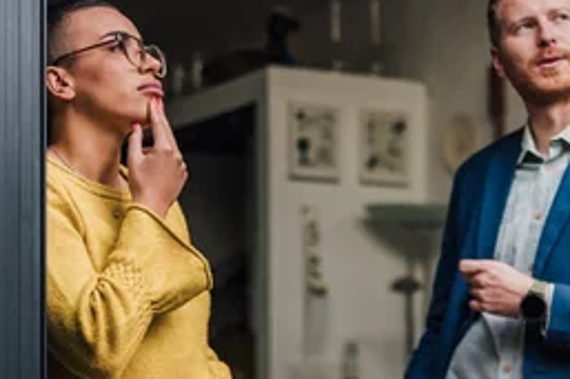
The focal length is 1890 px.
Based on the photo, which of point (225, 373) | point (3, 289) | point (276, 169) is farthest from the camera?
point (276, 169)

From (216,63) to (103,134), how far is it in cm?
482

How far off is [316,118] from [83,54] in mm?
4417

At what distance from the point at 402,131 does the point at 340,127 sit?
0.24m

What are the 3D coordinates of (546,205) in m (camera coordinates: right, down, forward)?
(0.41, 0.02, 2.95)

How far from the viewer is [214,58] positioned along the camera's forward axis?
7508 mm

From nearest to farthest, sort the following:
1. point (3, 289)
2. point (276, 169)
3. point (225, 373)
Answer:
point (3, 289), point (225, 373), point (276, 169)

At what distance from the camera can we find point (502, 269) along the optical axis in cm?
278

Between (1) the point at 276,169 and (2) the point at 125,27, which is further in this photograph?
(1) the point at 276,169

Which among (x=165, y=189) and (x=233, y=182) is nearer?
(x=165, y=189)

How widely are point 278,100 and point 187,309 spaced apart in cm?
438

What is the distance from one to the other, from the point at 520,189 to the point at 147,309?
0.89 metres

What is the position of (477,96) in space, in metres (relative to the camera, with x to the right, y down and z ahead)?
(0.68, -0.33, 6.63)

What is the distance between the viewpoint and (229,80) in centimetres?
725

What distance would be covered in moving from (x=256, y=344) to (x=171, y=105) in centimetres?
111

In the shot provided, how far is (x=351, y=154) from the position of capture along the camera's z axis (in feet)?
22.9

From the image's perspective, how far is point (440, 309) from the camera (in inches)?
123

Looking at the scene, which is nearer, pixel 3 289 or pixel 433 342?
pixel 3 289

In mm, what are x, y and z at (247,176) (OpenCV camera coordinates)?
(-145, -51, 7343)

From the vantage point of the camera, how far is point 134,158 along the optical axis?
7.98 ft

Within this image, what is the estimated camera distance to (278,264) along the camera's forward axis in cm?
686

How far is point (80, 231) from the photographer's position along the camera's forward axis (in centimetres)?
245

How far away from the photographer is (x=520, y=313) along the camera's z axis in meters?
2.76
